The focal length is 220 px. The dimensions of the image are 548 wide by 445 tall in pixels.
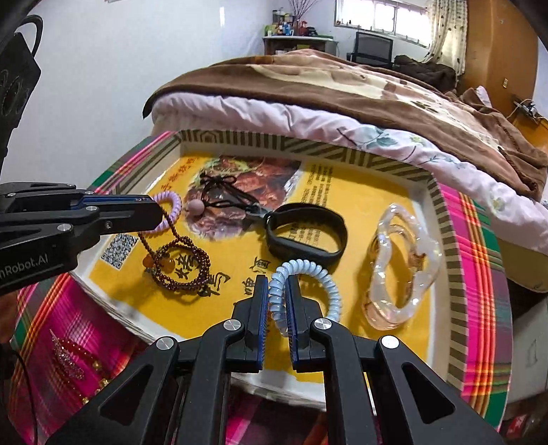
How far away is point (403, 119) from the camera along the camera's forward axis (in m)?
0.533

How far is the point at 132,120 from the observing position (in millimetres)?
1059

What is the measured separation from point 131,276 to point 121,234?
0.189 feet

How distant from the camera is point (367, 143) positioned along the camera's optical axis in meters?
0.440

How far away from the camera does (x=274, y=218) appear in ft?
0.562

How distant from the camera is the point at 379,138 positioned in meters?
0.433

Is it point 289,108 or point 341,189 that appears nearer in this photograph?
point 341,189

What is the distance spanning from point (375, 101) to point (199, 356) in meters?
0.777

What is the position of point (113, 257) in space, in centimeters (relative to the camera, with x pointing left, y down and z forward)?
(15.6, 3.3, 16.8)

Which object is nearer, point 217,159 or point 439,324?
point 439,324

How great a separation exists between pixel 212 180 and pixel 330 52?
2543mm

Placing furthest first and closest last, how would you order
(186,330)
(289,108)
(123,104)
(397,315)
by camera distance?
(123,104), (289,108), (186,330), (397,315)

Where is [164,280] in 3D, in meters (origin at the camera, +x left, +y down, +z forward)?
(0.086, 0.045, 0.151)

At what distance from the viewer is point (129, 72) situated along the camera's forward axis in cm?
86.0

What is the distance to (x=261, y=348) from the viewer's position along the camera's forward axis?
0.071 meters

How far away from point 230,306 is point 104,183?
0.284 m

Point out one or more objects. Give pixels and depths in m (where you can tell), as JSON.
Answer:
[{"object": "striped-rim tray", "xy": [449, 259], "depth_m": 0.134}, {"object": "black wristband", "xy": [306, 234], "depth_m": 0.180}, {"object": "yellow tray liner", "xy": [364, 202], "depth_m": 0.207}, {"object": "plaid cloth", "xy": [481, 237]}, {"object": "brown bead strand", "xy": [180, 266]}, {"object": "blue coil", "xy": [304, 287]}]

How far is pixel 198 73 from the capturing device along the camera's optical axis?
2.122 feet
